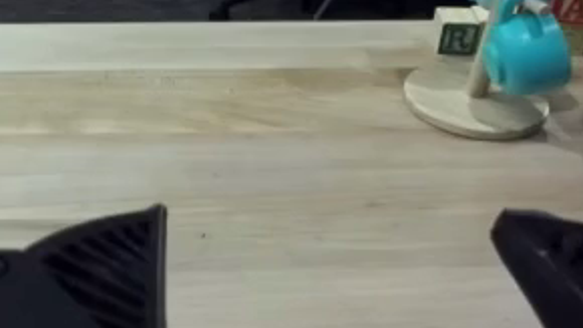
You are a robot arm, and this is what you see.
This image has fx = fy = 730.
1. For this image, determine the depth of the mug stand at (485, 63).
56.4 centimetres or so.
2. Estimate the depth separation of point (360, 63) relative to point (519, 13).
Approximately 11.4 centimetres.
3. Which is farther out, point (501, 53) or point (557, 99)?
Point (557, 99) is deeper.
